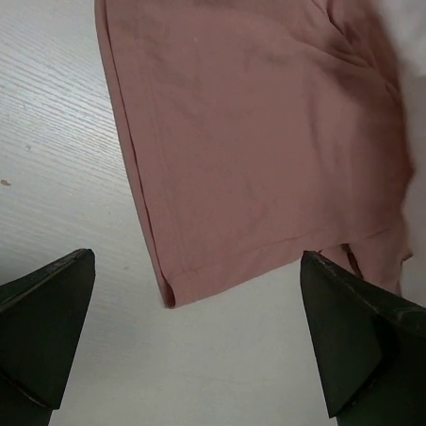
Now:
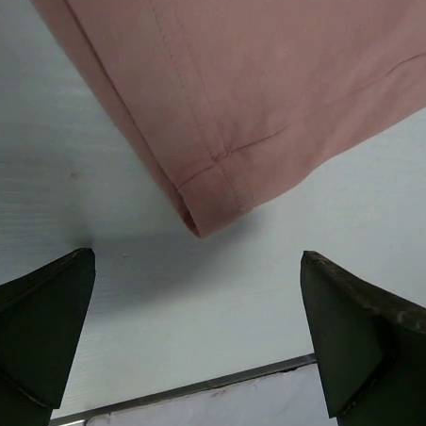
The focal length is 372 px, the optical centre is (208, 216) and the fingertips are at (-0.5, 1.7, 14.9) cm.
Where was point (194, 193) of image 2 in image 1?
[175, 283]
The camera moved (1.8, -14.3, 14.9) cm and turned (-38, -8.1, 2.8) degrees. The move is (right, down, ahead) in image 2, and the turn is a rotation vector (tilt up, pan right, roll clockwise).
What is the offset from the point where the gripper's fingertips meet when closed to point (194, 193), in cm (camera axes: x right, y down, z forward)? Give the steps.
Same point in image 1: (175, 283)
Lens distortion: small
With the camera's turn undone = (175, 283) rotated by (38, 8.1, -2.8) degrees = (226, 20)
Disparity in y = 20 − 193 = -173 px
Pixels from centre = 20 − 216 = -196 px
Depth = (focal length × move down − pixels from centre × move ahead) ÷ disparity = (372 × (-14.3) − (-196) × 14.9) ÷ (-173) = (-5319.6 − (-2920.4)) ÷ (-173) = -2399.2 ÷ (-173) = 13.9 cm
Right of the camera = (x − centre x) × depth ÷ focal length = (194 − 208) × 13.9 ÷ 372 = -0.5 cm
Down from the camera = (y − centre y) × depth ÷ focal length = (193 − 216) × 13.9 ÷ 372 = -0.9 cm
From the fingertips = (right, down, depth) − fingertips = (-0.5, -0.9, 13.9) − (-0.5, 1.7, 14.9) = (0.0, -2.6, -1.0) cm
Between the fingers? no
